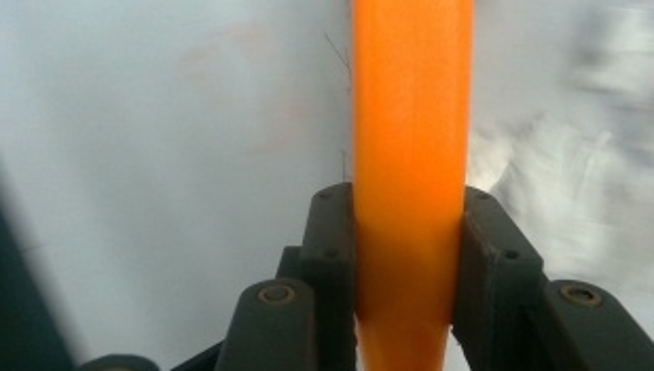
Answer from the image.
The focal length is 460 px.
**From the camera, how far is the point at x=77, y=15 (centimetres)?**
About 17.6 centimetres

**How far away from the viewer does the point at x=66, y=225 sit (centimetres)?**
About 17.6 centimetres

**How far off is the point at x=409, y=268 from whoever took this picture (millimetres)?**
About 88 millimetres

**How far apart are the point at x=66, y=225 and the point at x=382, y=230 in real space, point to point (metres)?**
About 0.138 metres

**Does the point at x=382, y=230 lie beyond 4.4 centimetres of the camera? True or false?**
True

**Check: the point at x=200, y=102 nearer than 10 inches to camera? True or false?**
True

